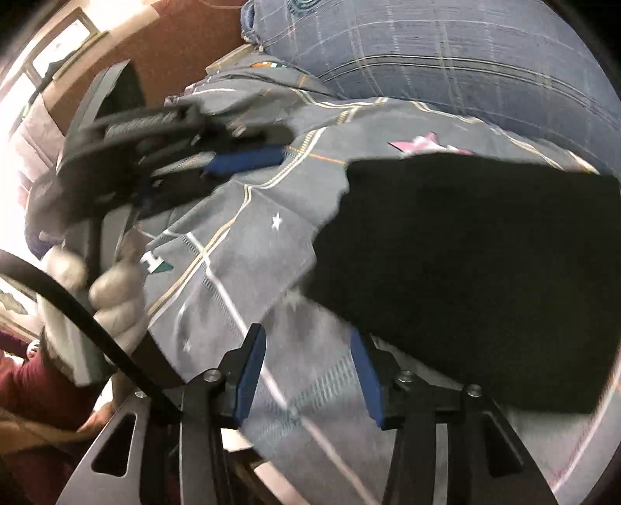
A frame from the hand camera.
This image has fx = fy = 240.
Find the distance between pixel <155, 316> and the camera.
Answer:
27.5 centimetres
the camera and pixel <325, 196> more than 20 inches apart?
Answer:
No
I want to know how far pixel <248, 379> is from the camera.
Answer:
8.4 centimetres
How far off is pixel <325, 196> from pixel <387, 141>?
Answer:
11.7 centimetres
